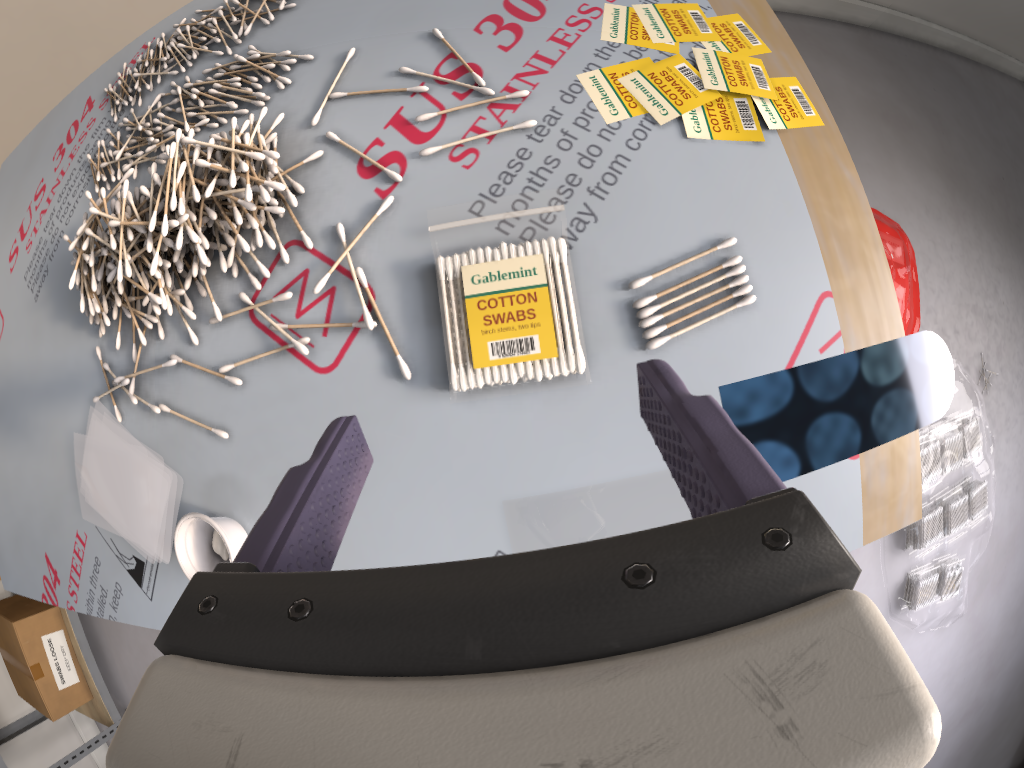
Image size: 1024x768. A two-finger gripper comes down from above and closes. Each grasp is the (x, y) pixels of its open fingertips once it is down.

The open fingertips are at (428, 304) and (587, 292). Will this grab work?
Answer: Yes

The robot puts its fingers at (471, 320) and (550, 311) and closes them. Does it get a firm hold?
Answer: No

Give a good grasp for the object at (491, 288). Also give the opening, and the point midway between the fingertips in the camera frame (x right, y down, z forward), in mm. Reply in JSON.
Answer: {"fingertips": [[429, 325], [593, 300]], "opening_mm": 90, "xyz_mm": [-1, -39, 243]}

